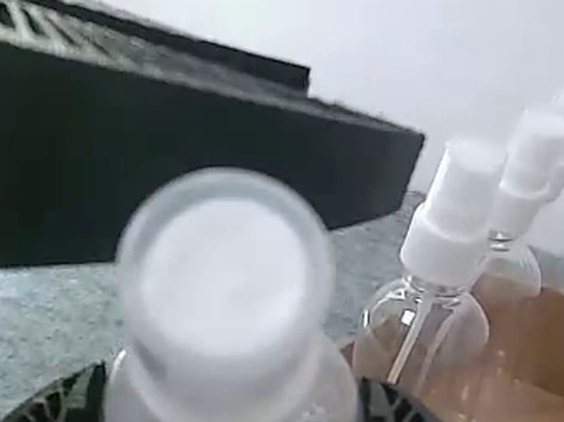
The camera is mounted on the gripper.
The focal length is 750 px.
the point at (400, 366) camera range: 25.7 cm
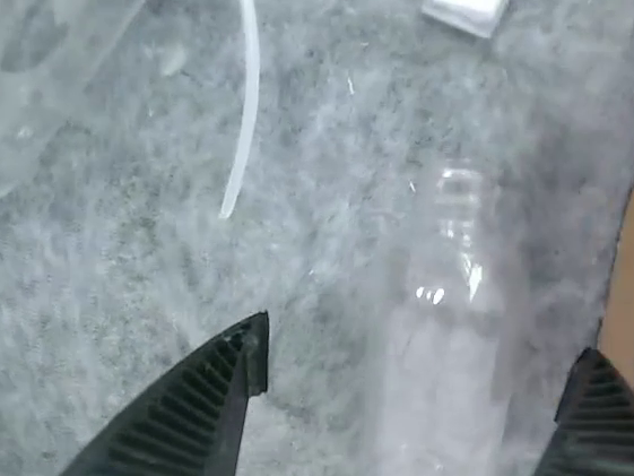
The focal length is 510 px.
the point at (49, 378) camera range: 17.3 cm
